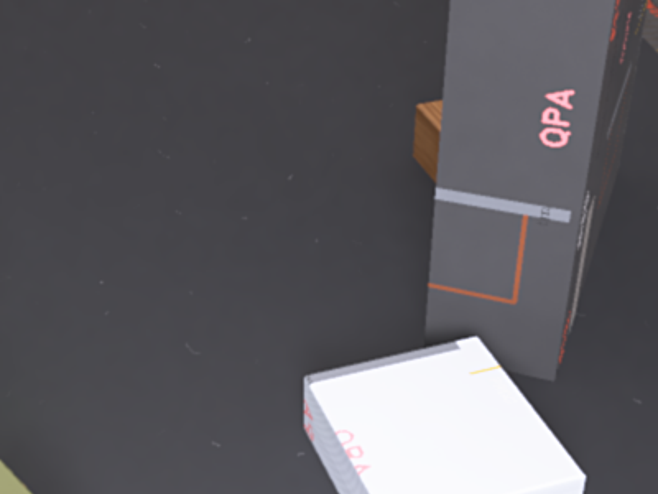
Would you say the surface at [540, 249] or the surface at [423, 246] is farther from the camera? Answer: The surface at [423, 246]
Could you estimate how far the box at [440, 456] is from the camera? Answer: 43.7 centimetres
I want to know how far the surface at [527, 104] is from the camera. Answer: 45.0 centimetres
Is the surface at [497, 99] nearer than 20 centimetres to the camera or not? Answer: No
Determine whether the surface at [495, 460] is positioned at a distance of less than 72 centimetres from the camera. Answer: Yes
